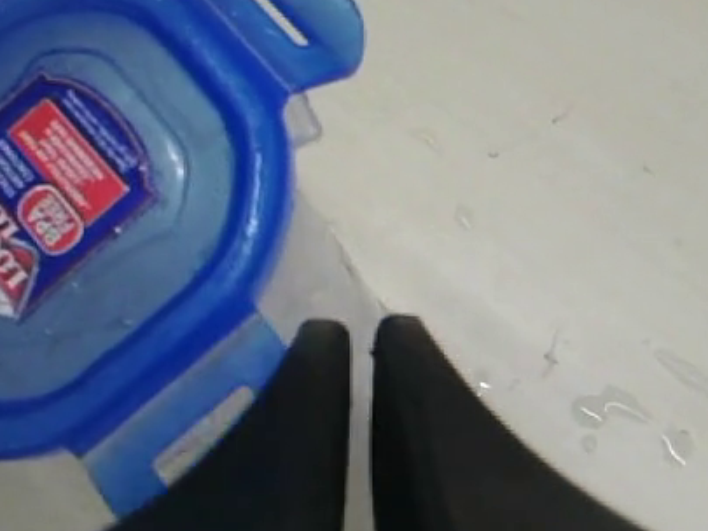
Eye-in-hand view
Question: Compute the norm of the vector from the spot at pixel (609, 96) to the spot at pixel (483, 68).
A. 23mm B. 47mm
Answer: B

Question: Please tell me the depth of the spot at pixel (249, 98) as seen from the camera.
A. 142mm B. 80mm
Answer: A

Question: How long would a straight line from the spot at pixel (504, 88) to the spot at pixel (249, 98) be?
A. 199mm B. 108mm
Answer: A

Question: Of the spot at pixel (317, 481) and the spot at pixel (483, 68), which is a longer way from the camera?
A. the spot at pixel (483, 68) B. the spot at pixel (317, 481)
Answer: A

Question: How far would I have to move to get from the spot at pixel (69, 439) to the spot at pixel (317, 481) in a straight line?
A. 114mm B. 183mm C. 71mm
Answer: C

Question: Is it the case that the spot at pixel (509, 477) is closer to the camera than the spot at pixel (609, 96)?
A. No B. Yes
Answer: B

